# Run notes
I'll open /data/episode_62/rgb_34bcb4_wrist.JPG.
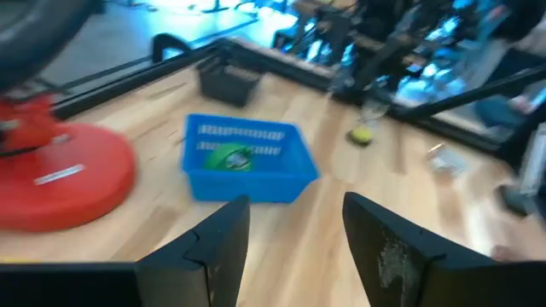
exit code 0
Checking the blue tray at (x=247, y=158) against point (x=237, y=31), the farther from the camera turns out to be point (x=237, y=31).
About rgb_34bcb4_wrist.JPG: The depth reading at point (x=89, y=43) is 2477 millimetres.
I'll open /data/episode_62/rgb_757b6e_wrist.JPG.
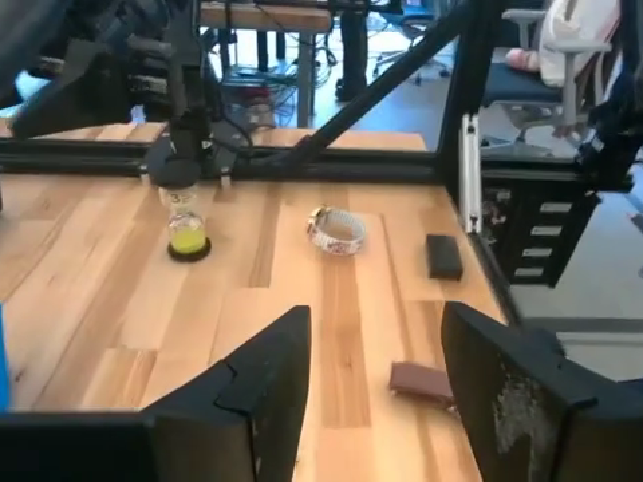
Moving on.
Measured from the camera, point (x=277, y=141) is 718 millimetres away.
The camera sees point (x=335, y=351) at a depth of 380 millimetres.
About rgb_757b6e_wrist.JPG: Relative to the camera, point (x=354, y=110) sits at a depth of 552 millimetres.
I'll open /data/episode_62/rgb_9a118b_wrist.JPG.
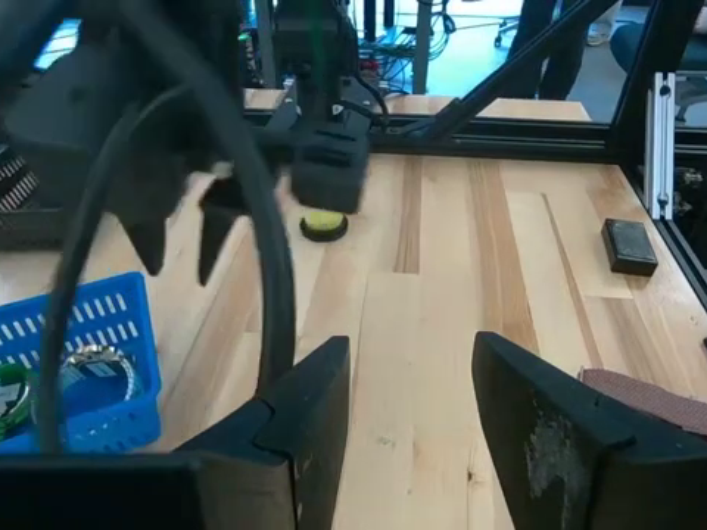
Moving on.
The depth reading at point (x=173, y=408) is 318 millimetres.
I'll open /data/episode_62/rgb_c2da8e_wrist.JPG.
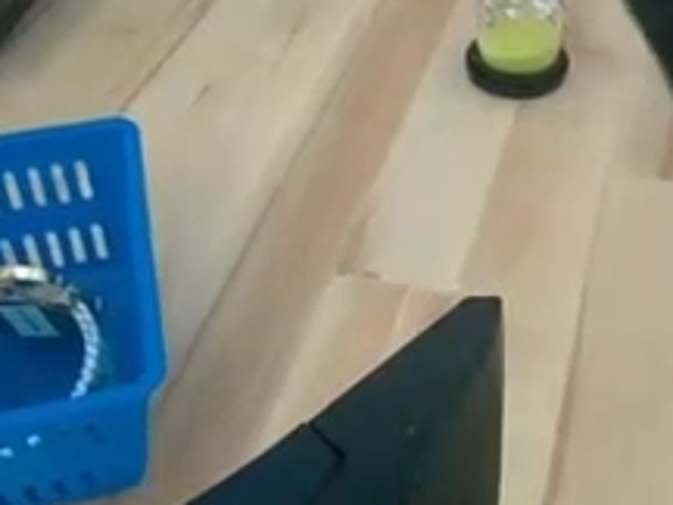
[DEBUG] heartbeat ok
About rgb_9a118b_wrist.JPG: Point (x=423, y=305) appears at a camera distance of 384 millimetres.
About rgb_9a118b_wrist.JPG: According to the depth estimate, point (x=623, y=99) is 510 millimetres from the camera.
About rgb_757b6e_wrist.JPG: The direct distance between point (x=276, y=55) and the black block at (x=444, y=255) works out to 3198 millimetres.
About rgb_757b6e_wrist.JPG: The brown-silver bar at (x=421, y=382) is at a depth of 331 millimetres.
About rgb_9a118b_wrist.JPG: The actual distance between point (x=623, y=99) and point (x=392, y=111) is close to 291 millimetres.
